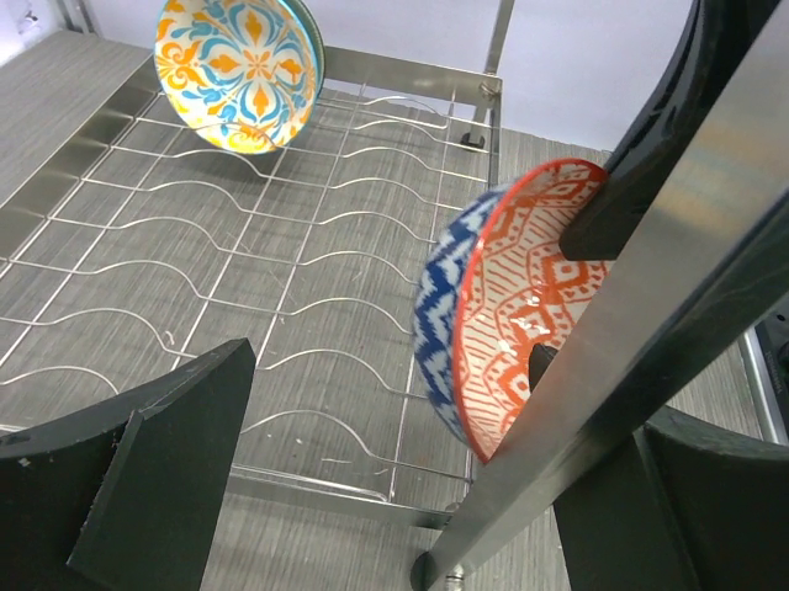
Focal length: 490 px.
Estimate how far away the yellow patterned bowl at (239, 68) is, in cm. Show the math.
Actual size ≈ 11.9 cm
Edge pixels: (159, 76), (321, 76)
Size in pixels = 321 - 159 = 162 px
Distance from the camera = focal length * actual size / size in pixels = 490 * 11.9 / 162 = 36.0 cm
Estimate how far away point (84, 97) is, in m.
0.461
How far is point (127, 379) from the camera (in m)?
0.293
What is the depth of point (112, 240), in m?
0.357
